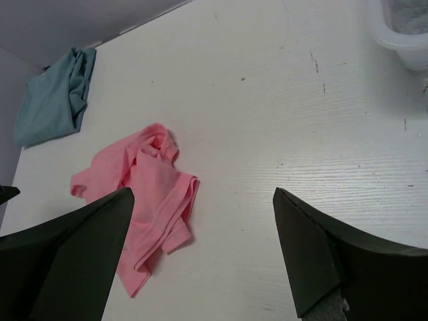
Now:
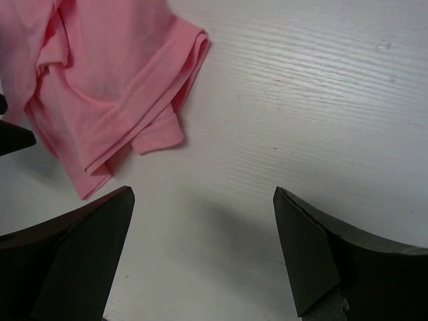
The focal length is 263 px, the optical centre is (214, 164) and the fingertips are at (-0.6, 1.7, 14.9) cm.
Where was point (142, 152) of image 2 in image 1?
[168, 252]
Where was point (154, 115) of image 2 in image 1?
[172, 224]
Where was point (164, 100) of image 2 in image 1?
[176, 215]
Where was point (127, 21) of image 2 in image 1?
[155, 180]
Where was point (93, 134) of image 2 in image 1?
[139, 243]
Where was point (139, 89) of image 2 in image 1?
[163, 212]
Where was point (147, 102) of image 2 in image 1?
[167, 218]
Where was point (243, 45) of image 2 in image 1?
[215, 179]
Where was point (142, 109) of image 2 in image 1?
[165, 222]
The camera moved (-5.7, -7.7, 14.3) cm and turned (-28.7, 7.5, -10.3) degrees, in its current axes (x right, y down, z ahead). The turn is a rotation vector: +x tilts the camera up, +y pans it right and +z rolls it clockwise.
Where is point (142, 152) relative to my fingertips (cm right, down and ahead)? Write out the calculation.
Match in image 1: (168, 252)
Lens distortion: small
With the camera's turn undone = (168, 252) rotated by (28.7, -7.5, 10.3) degrees = (130, 105)
Shift in y = 105 - 152 = -47 px
Pixels from centre = 105 - 164 = -59 px
Depth = (focal length * move down - pixels from centre * move ahead) / shift = (263 * (-7.7) - (-59) * 14.3) / (-47) = (-2025.1 - (-843.7)) / (-47) = -1181.4 / (-47) = 25.1 cm
Right of the camera = (x - centre x) * depth / focal length = (142 - 214) * 25.1 / 263 = -6.9 cm
Down from the camera = (y - centre y) * depth / focal length = (152 - 164) * 25.1 / 263 = -1.1 cm
Offset = (right, down, depth) - fingertips = (-6.9, -1.1, 25.1) - (-0.6, 1.7, 14.9) = (-6.3, -2.8, 10.2) cm
Between the fingers? no
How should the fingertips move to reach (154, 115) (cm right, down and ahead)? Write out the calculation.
Match in image 1: (172, 224)
Lens distortion: small
With the camera's turn undone = (172, 224) rotated by (28.7, -7.5, 10.3) degrees = (136, 77)
Shift in y = 77 - 115 = -38 px
Pixels from centre = 77 - 164 = -87 px
Depth = (focal length * move down - pixels from centre * move ahead) / shift = (263 * (-7.7) - (-87) * 14.3) / (-38) = (-2025.1 - (-1244.1)) / (-38) = -781 / (-38) = 20.6 cm
Right of the camera = (x - centre x) * depth / focal length = (154 - 214) * 20.6 / 263 = -4.7 cm
Down from the camera = (y - centre y) * depth / focal length = (115 - 164) * 20.6 / 263 = -3.8 cm
Offset = (right, down, depth) - fingertips = (-4.7, -3.8, 20.6) - (-0.6, 1.7, 14.9) = (-4.1, -5.5, 5.7) cm
Between the fingers? no
